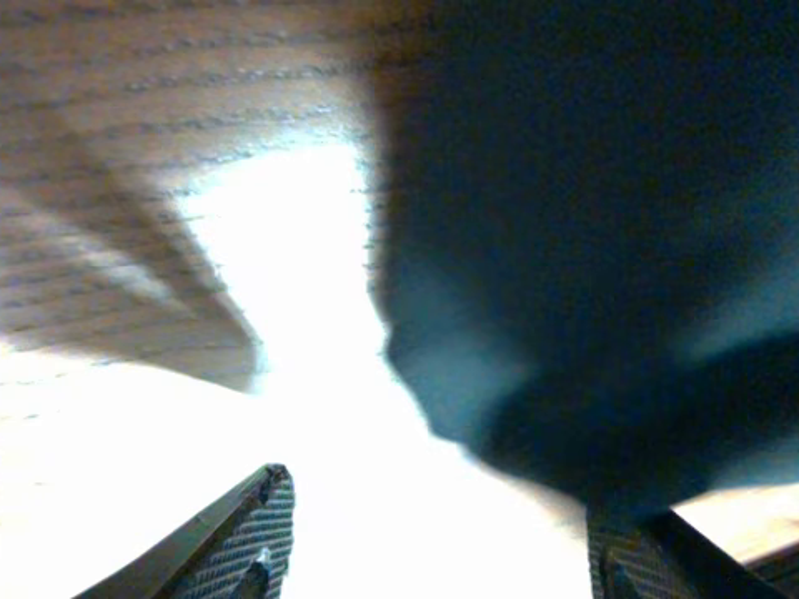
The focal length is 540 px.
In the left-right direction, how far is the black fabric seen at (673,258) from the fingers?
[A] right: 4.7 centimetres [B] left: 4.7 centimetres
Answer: A
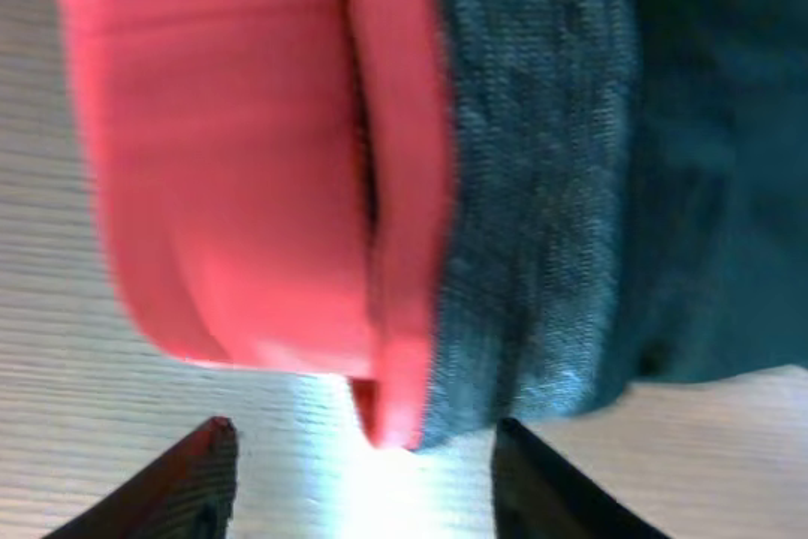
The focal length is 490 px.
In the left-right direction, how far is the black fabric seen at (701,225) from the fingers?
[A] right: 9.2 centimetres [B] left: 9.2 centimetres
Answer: A
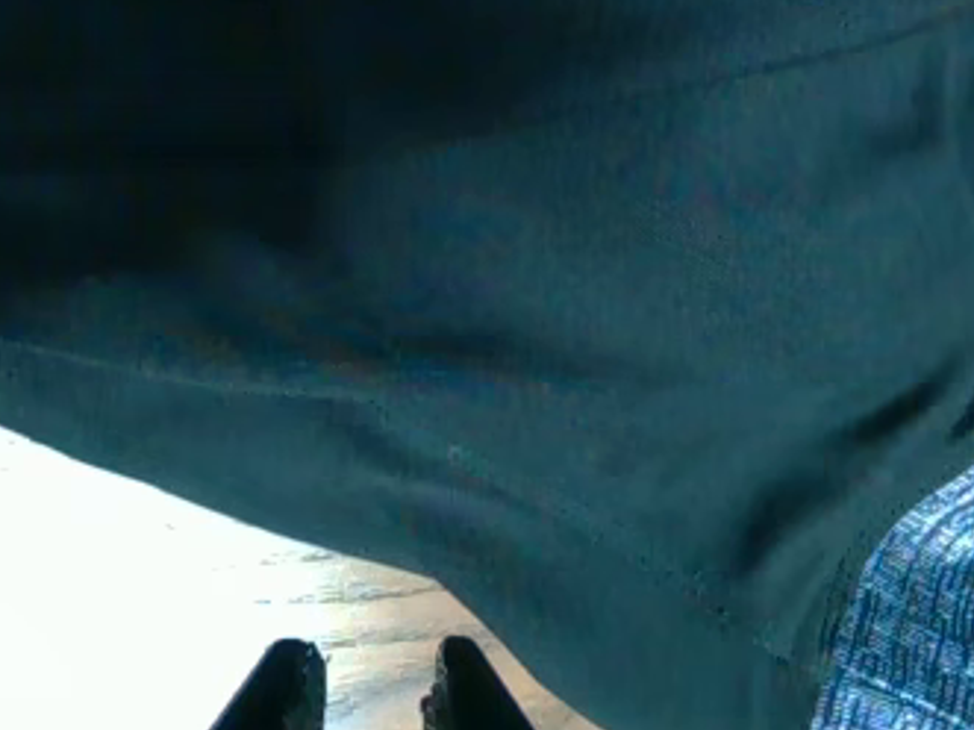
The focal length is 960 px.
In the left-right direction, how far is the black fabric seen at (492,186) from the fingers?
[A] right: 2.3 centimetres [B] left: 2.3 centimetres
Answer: A
